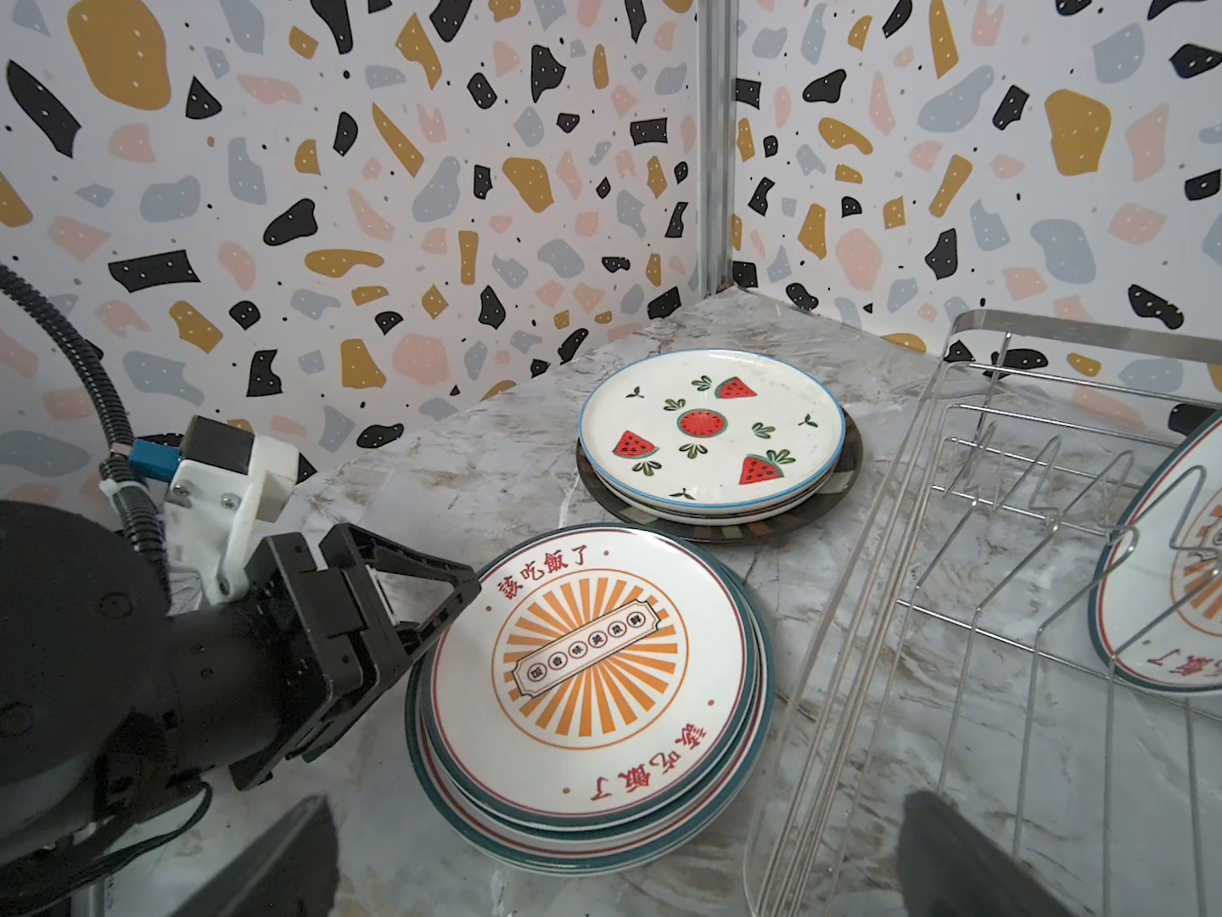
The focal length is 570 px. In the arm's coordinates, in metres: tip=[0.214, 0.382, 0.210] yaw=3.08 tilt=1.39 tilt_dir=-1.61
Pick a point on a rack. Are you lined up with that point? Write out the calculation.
Rack: at (1095, 330)
Going straight down, the gripper lands: below the picture
Gap right in the picture ≈ 0.299 m
Gap up in the picture ≈ 0.298 m
Picture right, in the arm's axes = (cos(yaw), sin(yaw)) = (cos(3.08), sin(3.08)) = (-0.998, 0.062)
Picture up, in the arm's axes = (-sin(yaw), cos(yaw)) = (-0.062, -0.998)
Move = gap right * picture right + gap up * picture up = 0.299 * (-0.998, 0.062) + 0.298 * (-0.062, -0.998) = (-0.317, -0.279) m
New position = tip + move = (0.214, 0.382) + (-0.317, -0.279) = (-0.103, 0.103) m
Length of the move = sqrt((-0.317)^2 + (-0.279)^2) = 0.422 m
Lined up (within 0.02 m)? 0.422 >= 0.02, so no
